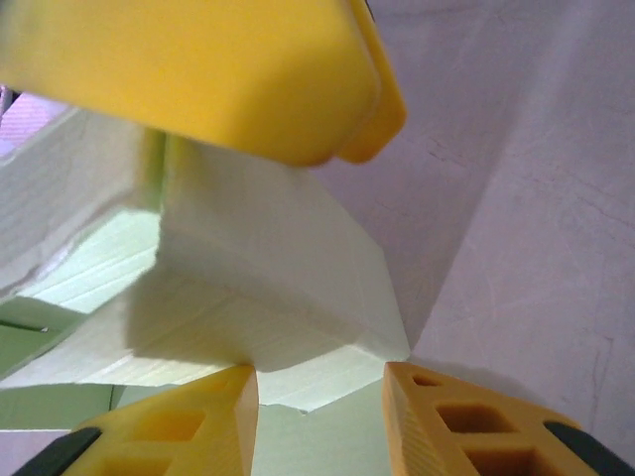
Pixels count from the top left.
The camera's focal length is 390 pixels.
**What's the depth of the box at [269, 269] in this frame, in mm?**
68 mm.

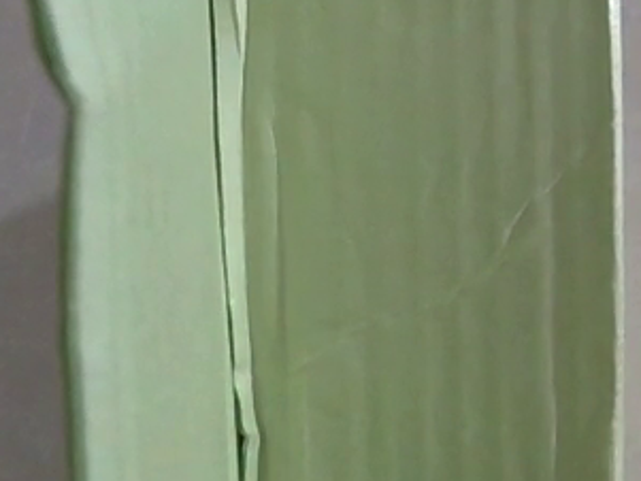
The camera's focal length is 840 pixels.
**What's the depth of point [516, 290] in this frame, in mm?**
73 mm.

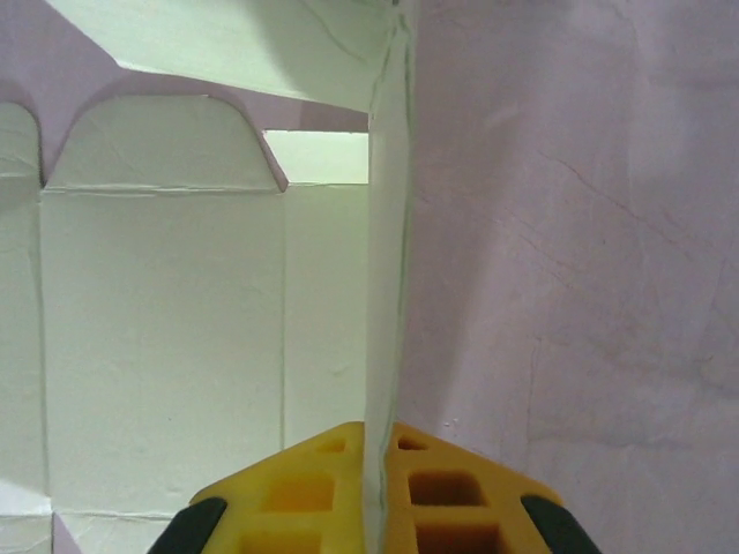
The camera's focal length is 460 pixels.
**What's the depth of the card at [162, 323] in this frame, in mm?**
182 mm.

